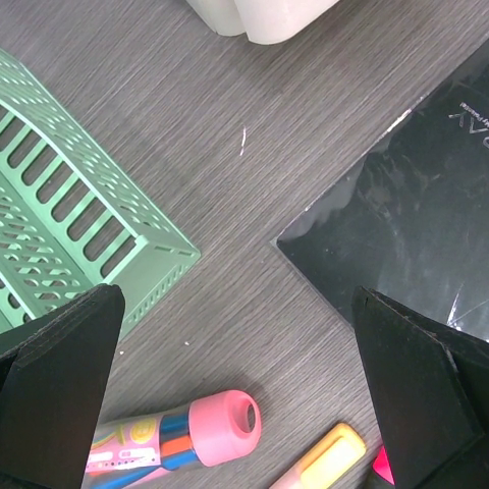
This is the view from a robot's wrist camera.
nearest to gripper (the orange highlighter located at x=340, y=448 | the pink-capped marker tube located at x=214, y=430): The pink-capped marker tube.
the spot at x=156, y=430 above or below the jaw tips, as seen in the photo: Below.
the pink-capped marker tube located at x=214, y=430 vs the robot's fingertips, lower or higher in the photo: Lower.
